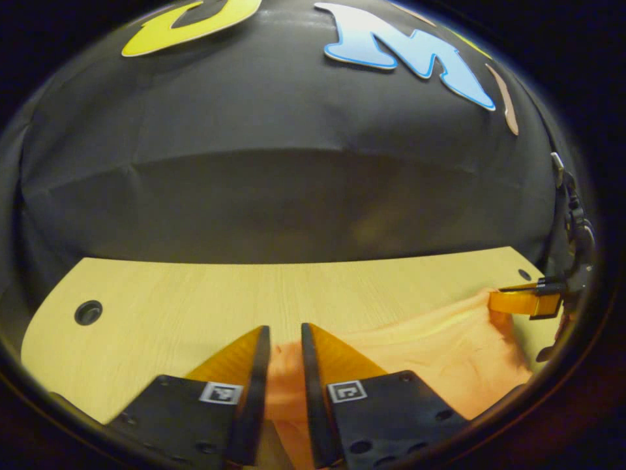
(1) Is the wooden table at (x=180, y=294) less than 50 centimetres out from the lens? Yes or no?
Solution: Yes
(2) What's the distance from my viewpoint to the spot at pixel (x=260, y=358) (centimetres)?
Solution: The camera is 8.7 centimetres from the spot at pixel (x=260, y=358).
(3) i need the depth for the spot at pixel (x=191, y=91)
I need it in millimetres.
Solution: Around 181 millimetres.
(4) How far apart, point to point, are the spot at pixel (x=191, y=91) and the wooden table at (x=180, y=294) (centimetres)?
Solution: About 32.4 centimetres.
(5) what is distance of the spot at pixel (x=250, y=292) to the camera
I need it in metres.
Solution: Roughly 0.257 metres from the viewpoint.
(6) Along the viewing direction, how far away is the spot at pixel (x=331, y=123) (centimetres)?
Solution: 24.1 centimetres, roughly.
